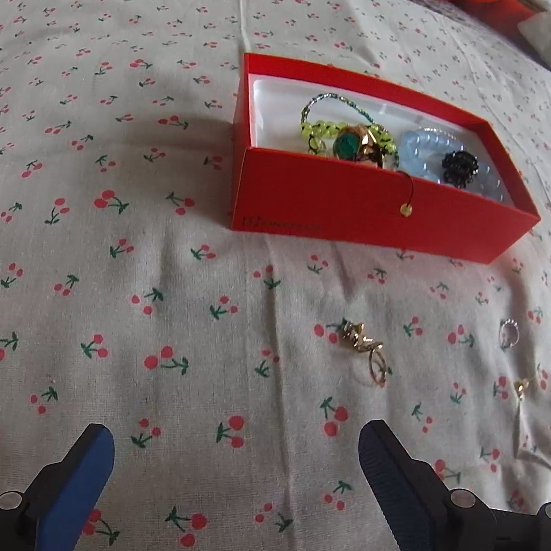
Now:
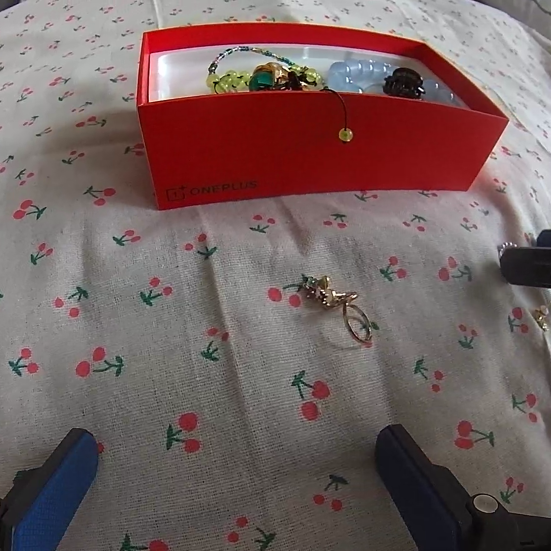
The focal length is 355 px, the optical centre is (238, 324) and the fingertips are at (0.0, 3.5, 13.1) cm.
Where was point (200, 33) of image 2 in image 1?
[296, 67]
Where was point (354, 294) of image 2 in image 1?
[381, 344]
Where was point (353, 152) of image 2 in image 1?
[405, 220]
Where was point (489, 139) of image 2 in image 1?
[519, 232]
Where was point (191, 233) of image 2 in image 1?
[260, 262]
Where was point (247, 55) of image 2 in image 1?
[335, 103]
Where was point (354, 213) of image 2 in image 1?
[392, 272]
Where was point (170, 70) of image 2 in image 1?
[262, 96]
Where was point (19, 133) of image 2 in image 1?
[96, 111]
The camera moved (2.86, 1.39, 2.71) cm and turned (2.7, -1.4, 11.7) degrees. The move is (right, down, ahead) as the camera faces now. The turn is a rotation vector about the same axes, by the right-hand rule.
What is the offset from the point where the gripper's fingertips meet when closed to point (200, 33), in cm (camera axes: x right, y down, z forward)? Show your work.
Same point in image 1: (296, 67)
Lens distortion: too large to triangulate
Depth by eye ≈ 14.6 cm
Right of the camera ≈ -2.1 cm
Down from the camera ≈ -16.0 cm
Offset = (right, down, depth) - fingertips = (-2.1, -16.0, 14.6) - (0.0, 3.5, 13.1) = (-2.1, -19.5, 1.5) cm
Would closing now pinch that exact spot? no
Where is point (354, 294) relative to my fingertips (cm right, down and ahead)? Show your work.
Same point in image 1: (381, 344)
Lens distortion: too large to triangulate
Depth by eye ≈ 13.7 cm
Right of the camera ≈ 4.7 cm
Down from the camera ≈ -1.2 cm
Offset = (right, down, depth) - fingertips = (4.7, -1.2, 13.7) - (0.0, 3.5, 13.1) = (4.7, -4.7, 0.6) cm
Would closing now pinch that exact spot? no
